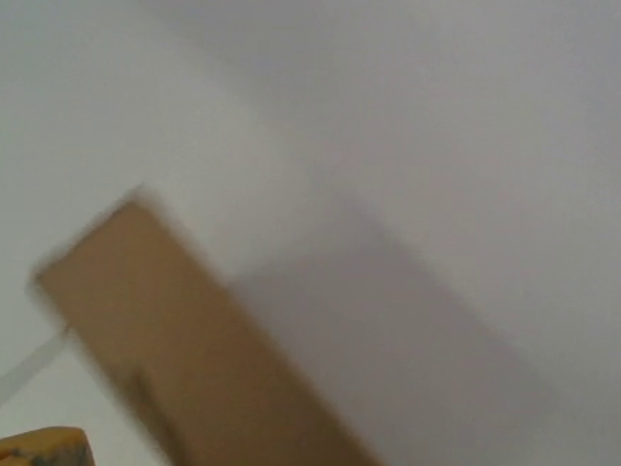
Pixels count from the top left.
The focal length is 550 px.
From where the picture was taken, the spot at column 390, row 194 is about 27.5 cm away.
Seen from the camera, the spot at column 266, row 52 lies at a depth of 31.8 cm.
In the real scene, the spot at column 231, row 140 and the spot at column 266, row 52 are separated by 5.9 cm, point to point.
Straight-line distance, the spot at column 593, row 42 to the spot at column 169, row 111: 23.8 cm.
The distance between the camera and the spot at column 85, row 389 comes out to 25.6 cm.
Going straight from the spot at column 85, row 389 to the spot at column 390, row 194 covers 16.9 cm.
